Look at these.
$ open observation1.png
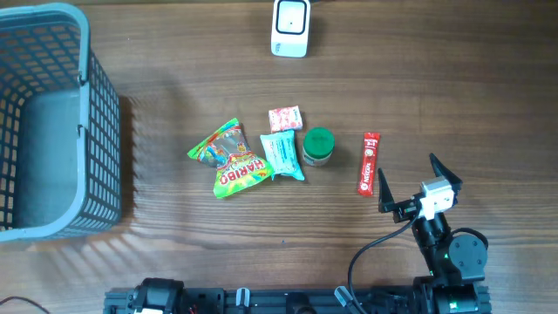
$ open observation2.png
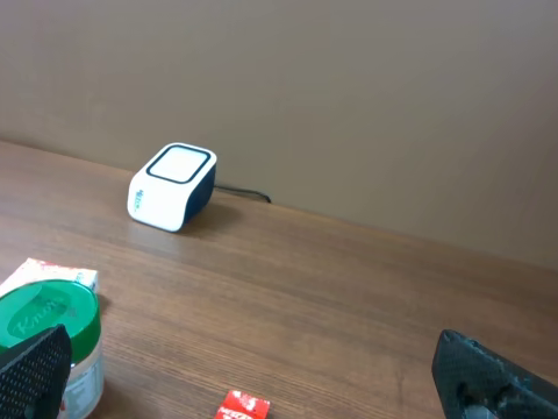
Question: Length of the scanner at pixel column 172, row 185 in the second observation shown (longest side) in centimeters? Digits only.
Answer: 14.6

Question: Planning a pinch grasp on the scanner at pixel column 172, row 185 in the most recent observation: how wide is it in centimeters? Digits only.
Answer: 10.2

